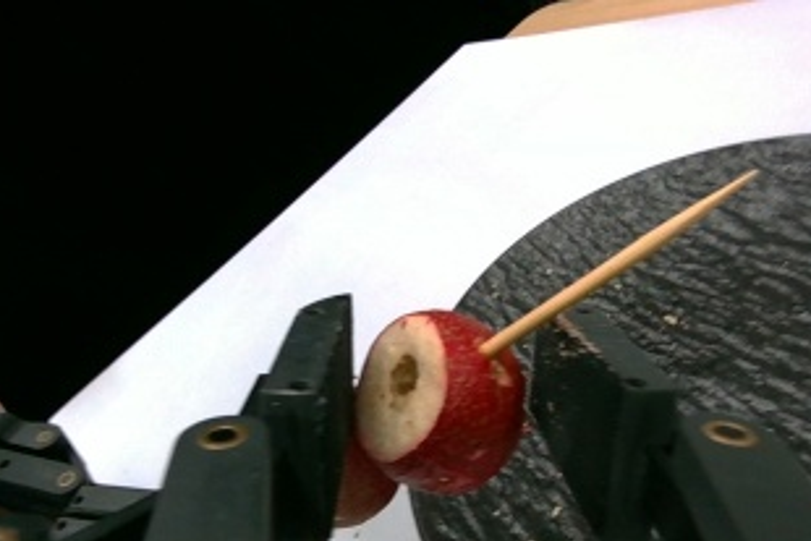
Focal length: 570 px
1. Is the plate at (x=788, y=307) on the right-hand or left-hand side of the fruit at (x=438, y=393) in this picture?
right
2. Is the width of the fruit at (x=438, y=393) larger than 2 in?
no
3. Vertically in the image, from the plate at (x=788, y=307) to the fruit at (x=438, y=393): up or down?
down
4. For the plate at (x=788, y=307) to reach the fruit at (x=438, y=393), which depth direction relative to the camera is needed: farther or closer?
closer
